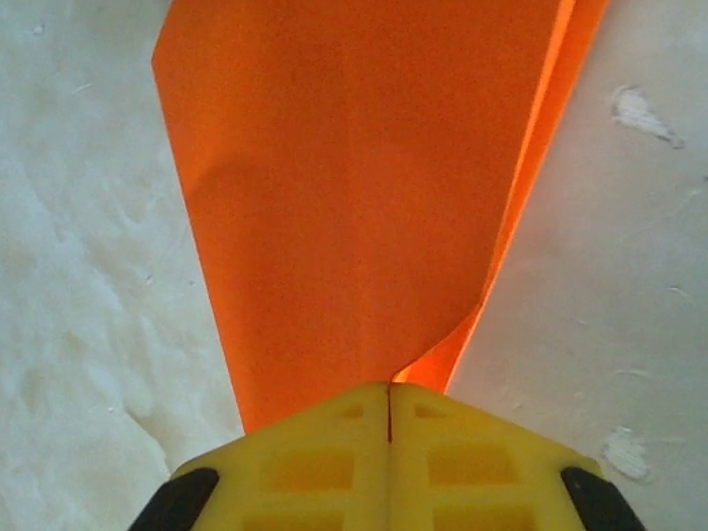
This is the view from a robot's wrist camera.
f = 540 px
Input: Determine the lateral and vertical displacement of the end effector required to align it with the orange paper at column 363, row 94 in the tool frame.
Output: 0.2 in to the left / 1.8 in up
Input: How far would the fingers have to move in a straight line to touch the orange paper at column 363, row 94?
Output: 2.4 in
